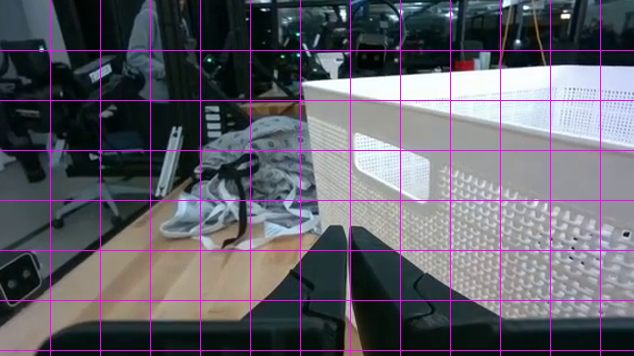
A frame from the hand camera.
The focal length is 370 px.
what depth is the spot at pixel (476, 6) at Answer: Depth: 432.6cm.
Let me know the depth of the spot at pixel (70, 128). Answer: About 80.0cm from the camera.
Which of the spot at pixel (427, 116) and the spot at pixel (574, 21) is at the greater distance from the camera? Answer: I'd go with the spot at pixel (574, 21).
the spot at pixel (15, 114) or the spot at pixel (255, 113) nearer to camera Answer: The spot at pixel (15, 114) is nearer the lens.
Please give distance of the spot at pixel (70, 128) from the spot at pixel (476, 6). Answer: 464.1cm
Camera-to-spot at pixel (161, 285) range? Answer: About 42.4cm.
